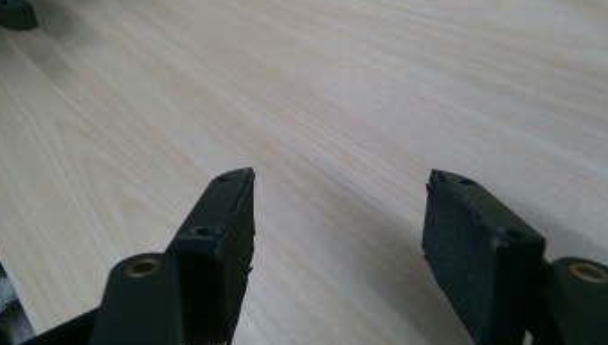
**Question:** From where the camera stands, is the point at x=67, y=128 or the point at x=364, y=252 closer?
**Answer:** The point at x=364, y=252

**Question:** what depth is the point at x=337, y=29 at
[mm]
**Answer:** 181 mm

**Question:** Tell me which of the point at x=240, y=81 and the point at x=303, y=164 sits nearer to the lens.
**Answer:** The point at x=303, y=164

**Question:** Now find how far the point at x=337, y=29 is from the point at x=67, y=128. [mm]
**Answer:** 165 mm

**Question:** If I'm looking through this camera, how far away is the point at x=427, y=20 in mm?
**Answer:** 165 mm

**Question:** what depth is the point at x=538, y=42 at
[mm]
**Answer:** 145 mm

**Question:** how far between the point at x=427, y=20 and the point at x=240, y=81
[mm]
**Answer:** 89 mm

